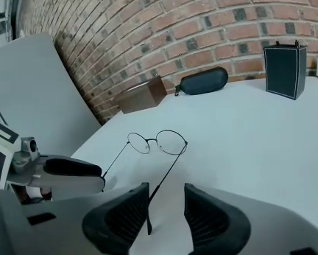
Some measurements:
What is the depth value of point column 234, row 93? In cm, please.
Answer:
Depth: 28.4 cm.
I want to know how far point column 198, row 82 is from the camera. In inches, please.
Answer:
13.3 in, roughly.
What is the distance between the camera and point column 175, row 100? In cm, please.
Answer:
41.1 cm.
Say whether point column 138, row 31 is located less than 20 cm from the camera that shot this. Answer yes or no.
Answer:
No.
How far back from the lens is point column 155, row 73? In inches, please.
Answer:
Its depth is about 18.8 in.
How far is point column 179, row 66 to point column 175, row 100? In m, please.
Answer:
That's roughly 0.150 m.
